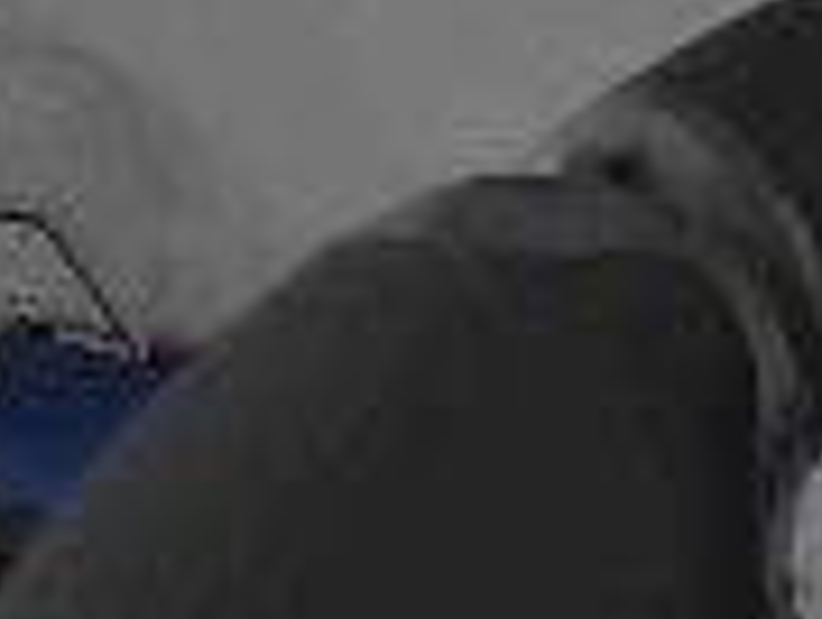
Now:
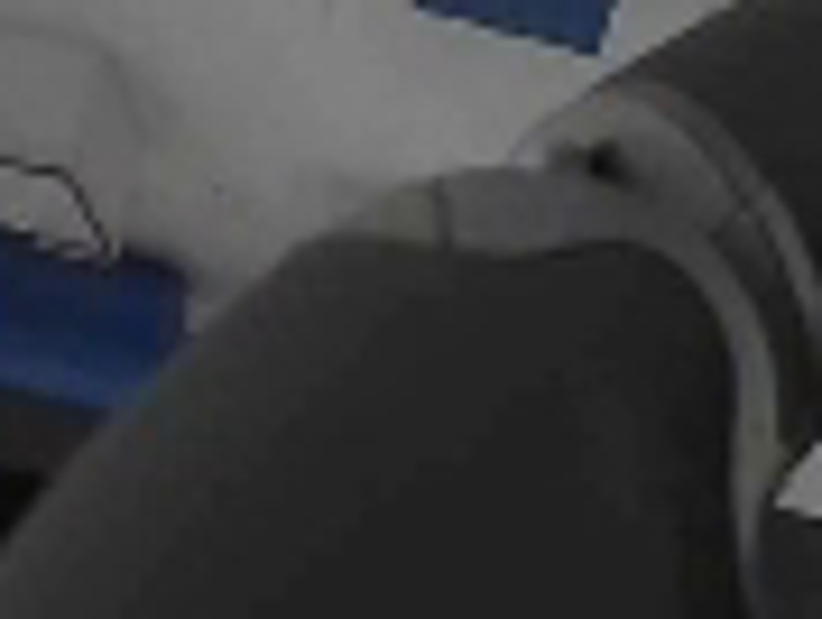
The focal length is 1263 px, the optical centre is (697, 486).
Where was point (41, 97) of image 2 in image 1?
[16, 125]
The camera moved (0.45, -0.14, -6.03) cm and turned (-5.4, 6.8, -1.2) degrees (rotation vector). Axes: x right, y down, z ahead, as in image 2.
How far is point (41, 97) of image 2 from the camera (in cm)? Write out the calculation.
Match in image 1: (16, 125)
Lens distortion: too large to triangulate
Depth ≈ 20.2 cm
